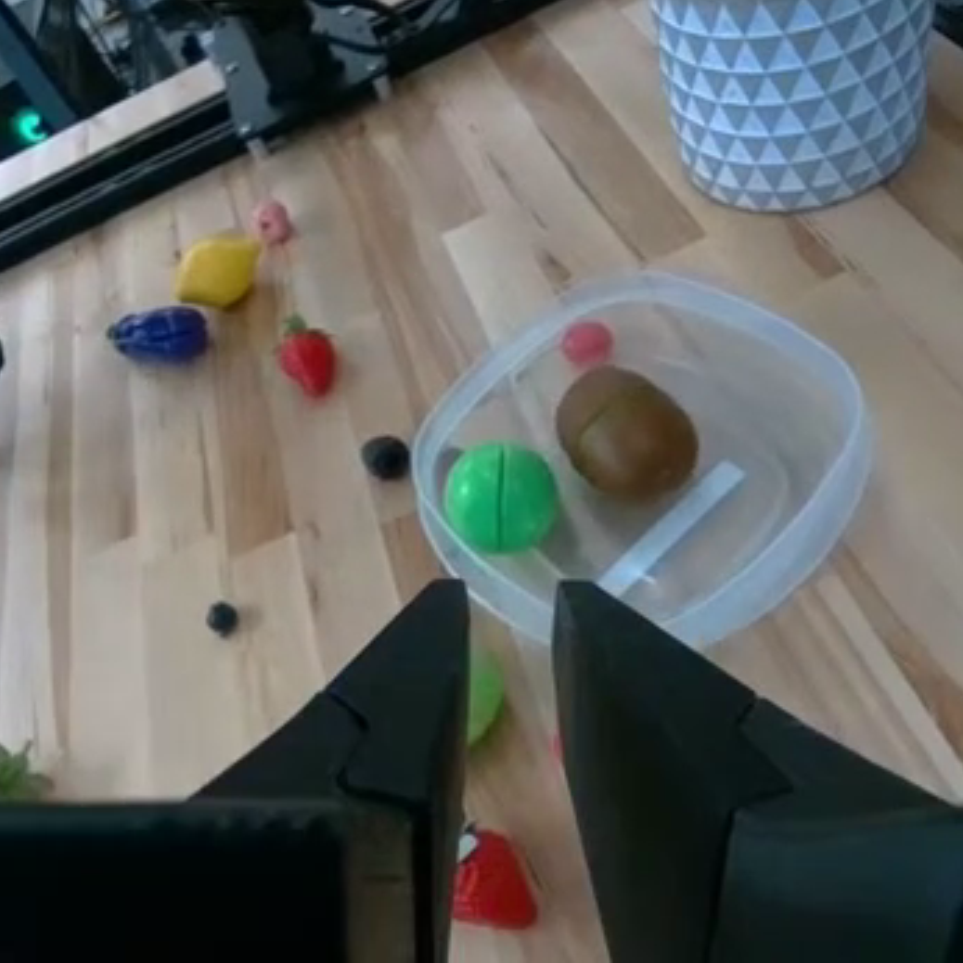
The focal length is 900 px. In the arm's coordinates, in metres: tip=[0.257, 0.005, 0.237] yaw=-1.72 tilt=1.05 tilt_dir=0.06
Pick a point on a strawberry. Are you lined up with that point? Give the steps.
Strawberry: pixel (496, 897)
Where the gripper would land if it went straight down: below the picture
Error right in the picture ≈ -0.074 m
Error up in the picture ≈ 0.024 m
Picture right, in the arm's axes = (cos(yaw), sin(yaw)) = (cos(-1.72), sin(-1.72)) = (-0.149, -0.989)
Picture up, in the arm's axes = (-sin(yaw), cos(yaw)) = (0.989, -0.149)
Move = error right * picture right + error up * picture up = -0.074 * (-0.149, -0.989) + 0.024 * (0.989, -0.149) = (0.035, 0.070) m
Target = tip + move = (0.257, 0.005) + (0.035, 0.070) = (0.292, 0.075) m
Length of the move = sqrt(0.035^2 + 0.070^2) = 0.078 m
Lined up (within 0.02 m)? 0.078 >= 0.02, so no
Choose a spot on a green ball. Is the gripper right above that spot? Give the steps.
Green ball: pixel (502, 491)
Where the gripper would land if it went straight down: below the picture
Error right in the picture ≈ -0.056 m
Error up in the picture ≈ 0.174 m
Picture right, in the arm's axes = (cos(yaw), sin(yaw)) = (cos(-1.72), sin(-1.72)) = (-0.149, -0.989)
Picture up, in the arm's axes = (-sin(yaw), cos(yaw)) = (0.989, -0.149)
Move = error right * picture right + error up * picture up = -0.056 * (-0.149, -0.989) + 0.174 * (0.989, -0.149) = (0.180, 0.029) m
Target = tip + move = (0.257, 0.005) + (0.180, 0.029) = (0.437, 0.034) m
Length of the move = sqrt(0.180^2 + 0.029^2) = 0.182 m
Lined up (within 0.02 m)? 0.182 >= 0.02, so no
